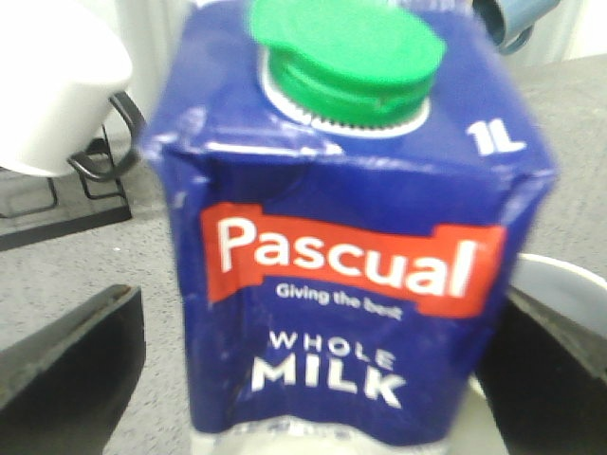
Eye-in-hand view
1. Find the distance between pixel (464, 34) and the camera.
8.1cm
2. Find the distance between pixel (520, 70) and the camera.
70.1cm
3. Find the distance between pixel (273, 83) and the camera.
6.8cm
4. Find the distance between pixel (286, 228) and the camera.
6.9cm
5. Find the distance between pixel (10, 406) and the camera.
6.2cm
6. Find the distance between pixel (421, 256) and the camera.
6.7cm
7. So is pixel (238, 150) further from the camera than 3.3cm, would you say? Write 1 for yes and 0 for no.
1
